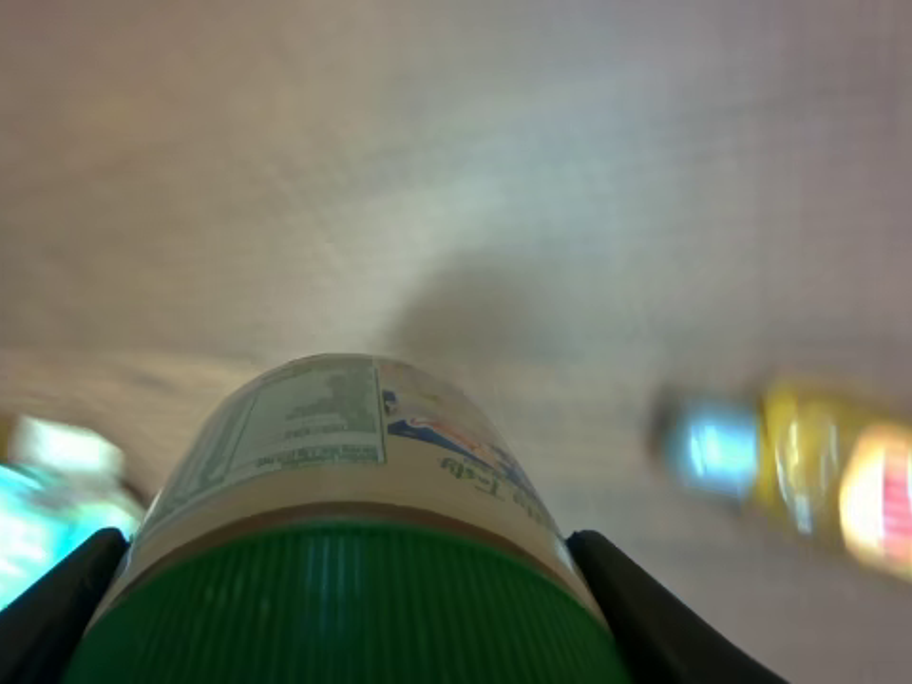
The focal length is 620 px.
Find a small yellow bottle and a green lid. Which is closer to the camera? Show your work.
Small yellow bottle: at (863, 481), depth ≈ 24.2 cm
Green lid: at (337, 599), depth ≈ 5.6 cm
Depths: 5.6 < 24.2
Closer to the camera: green lid
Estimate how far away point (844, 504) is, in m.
0.245
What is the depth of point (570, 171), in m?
0.258
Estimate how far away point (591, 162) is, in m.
0.256
